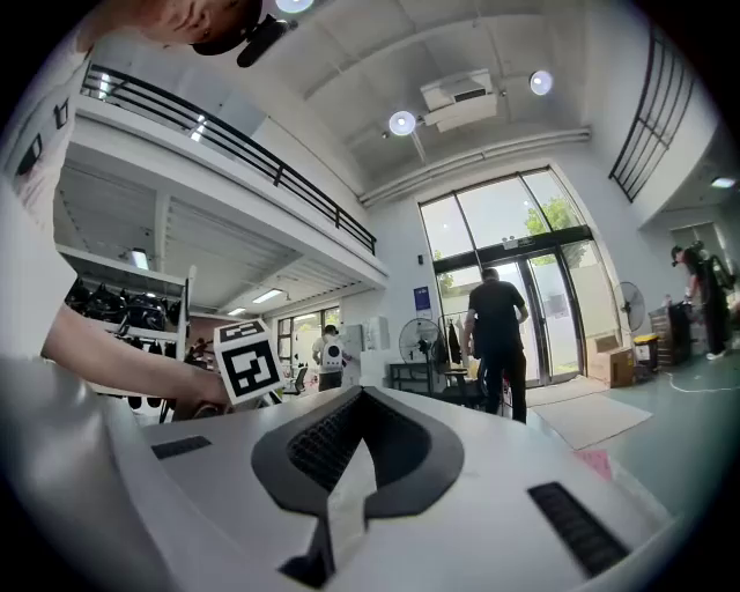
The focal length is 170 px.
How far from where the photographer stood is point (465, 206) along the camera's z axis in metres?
3.31

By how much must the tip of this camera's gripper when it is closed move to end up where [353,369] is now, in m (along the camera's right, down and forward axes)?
(-0.226, 1.256, 3.195)

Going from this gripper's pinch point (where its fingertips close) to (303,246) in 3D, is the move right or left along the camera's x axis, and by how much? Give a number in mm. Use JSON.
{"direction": "left", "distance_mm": 765}

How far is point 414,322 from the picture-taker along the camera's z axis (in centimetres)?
312.8

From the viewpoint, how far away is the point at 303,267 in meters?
3.08

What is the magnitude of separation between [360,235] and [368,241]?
31.0 cm

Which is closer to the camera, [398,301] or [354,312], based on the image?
[398,301]

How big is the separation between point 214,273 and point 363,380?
3.60 metres

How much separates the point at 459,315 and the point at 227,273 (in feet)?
14.51

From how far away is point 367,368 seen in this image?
10.314ft

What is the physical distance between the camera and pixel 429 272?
3.29m

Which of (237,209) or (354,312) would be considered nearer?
(237,209)

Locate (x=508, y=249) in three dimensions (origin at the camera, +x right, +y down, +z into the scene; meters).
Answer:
(2.771, -1.040, 2.755)

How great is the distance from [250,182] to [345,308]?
325.2 cm

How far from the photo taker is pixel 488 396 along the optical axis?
1470 millimetres

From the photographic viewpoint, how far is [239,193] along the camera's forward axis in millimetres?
1305

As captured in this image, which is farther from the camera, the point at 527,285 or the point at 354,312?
the point at 354,312

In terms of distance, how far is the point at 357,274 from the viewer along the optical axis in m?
3.01

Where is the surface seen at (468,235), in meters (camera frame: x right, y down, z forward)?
(2.149, -1.400, 3.180)

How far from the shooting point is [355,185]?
3761 millimetres

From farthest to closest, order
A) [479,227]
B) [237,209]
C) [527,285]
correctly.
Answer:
[479,227]
[527,285]
[237,209]

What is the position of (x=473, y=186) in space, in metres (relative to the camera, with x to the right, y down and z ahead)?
(2.510, -2.693, 3.231)

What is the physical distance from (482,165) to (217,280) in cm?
631.8

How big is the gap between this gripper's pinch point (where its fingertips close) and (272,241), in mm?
2702

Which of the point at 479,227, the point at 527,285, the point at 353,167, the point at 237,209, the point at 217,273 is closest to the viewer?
the point at 237,209

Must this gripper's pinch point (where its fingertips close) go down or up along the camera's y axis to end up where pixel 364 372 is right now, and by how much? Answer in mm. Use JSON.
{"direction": "down", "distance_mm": 1265}

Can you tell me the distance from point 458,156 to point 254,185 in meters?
3.88
